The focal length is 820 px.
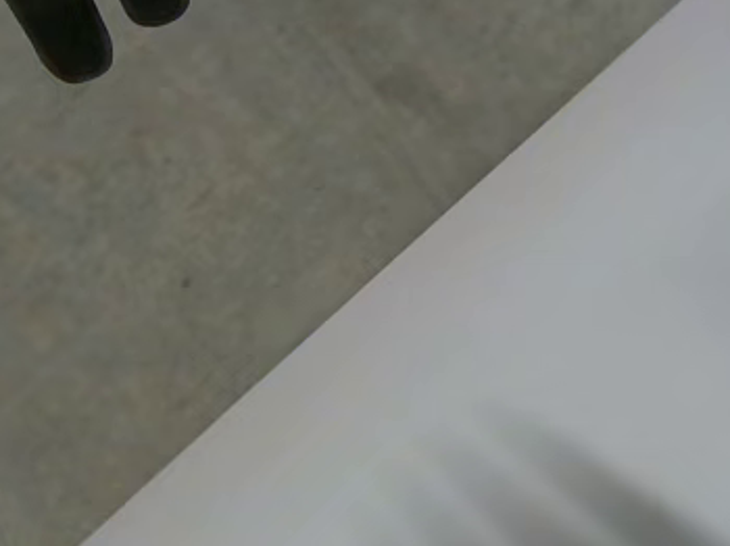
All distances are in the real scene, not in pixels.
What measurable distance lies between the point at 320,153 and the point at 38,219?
22.2 centimetres

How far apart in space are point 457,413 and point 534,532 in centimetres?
10.9

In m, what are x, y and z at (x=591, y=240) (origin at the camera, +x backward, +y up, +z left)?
(-0.457, 0.018, -0.128)

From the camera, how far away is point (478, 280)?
0.53 meters

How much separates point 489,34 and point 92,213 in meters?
0.36

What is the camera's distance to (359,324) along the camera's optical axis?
620mm

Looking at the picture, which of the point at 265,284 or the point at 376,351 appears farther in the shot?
the point at 265,284

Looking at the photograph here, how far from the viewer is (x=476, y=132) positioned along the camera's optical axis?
703 millimetres

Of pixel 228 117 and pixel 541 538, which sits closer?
pixel 541 538

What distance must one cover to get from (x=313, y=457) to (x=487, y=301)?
13.8 centimetres

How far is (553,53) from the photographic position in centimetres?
71.2

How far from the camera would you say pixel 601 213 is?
1.556 feet

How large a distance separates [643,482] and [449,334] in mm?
215

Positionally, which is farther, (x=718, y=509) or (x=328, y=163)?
(x=328, y=163)

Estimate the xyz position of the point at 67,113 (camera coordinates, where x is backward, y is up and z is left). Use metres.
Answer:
(-0.616, 0.119, 0.221)

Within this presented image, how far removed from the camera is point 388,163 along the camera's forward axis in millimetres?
687

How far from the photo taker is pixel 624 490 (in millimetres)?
285

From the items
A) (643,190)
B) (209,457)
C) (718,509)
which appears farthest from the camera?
(209,457)

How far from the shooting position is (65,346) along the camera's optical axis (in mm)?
639

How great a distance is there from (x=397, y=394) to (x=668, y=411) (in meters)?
0.20

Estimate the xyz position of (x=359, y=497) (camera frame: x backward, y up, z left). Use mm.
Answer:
(-407, -111, 2)

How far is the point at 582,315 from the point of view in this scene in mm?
397

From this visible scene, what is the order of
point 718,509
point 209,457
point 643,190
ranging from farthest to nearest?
point 209,457 → point 643,190 → point 718,509
